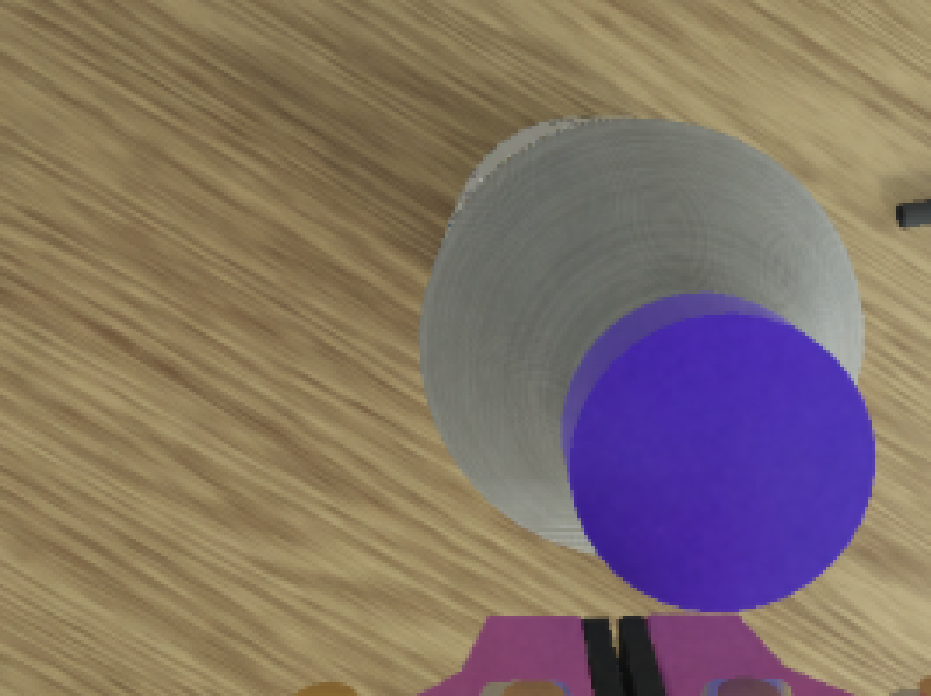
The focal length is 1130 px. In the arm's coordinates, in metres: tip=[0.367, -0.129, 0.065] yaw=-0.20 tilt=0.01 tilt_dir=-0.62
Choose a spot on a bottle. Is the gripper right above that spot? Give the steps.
Bottle: pixel (673, 393)
Where the gripper would land: (576, 518)
Offset right in the image ≈ 0.006 m
Offset up in the image ≈ 0.026 m
Image right, in the arm's axes = (cos(yaw), sin(yaw)) = (cos(-0.20), sin(-0.20)) = (0.980, -0.199)
Image up, in the arm's axes = (-sin(yaw), cos(yaw)) = (0.199, 0.980)
Move = offset right · image right + offset up · image up = 0.006 · (0.980, -0.199) + 0.026 · (0.199, 0.980) = (0.011, 0.024) m
New position = tip + move = (0.367, -0.129) + (0.011, 0.024) = (0.378, -0.105) m
Distance to move = √(0.011² + 0.024²) = 0.026 m
Lined up (within 0.02 m)? 0.026 ≥ 0.02, so no
